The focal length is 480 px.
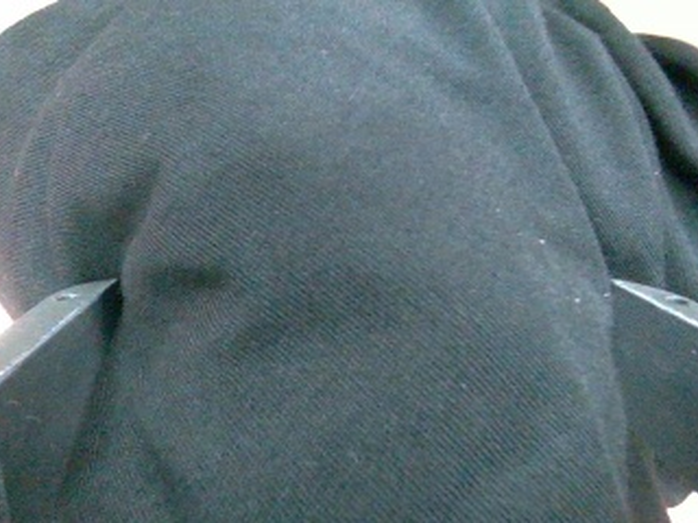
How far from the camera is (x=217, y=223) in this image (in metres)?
0.068

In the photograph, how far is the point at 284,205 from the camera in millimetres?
68

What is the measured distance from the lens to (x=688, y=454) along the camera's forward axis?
78 millimetres

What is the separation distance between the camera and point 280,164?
68mm

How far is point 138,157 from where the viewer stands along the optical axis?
72 millimetres

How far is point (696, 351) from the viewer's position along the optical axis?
7.5 centimetres

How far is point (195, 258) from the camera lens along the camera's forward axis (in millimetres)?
68

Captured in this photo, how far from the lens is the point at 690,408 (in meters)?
0.077
